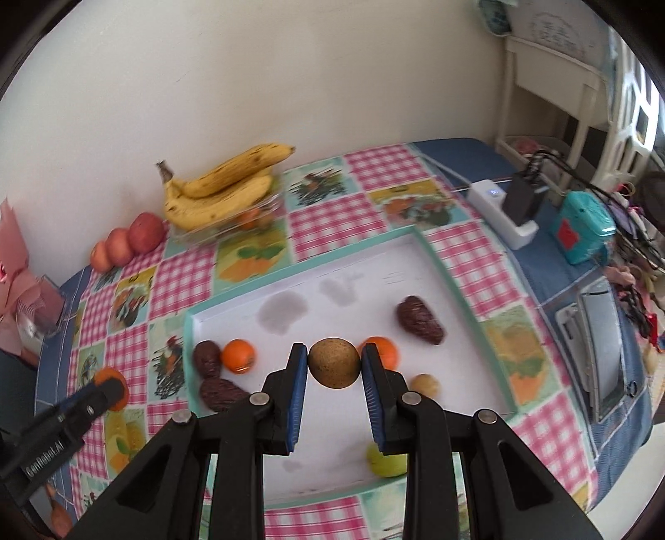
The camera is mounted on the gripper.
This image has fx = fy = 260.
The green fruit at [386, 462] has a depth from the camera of 6.2 inches.
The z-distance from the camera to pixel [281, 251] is 12.8 inches.
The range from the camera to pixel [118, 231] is 14.4 inches.
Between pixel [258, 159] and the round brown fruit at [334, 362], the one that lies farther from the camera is pixel [258, 159].
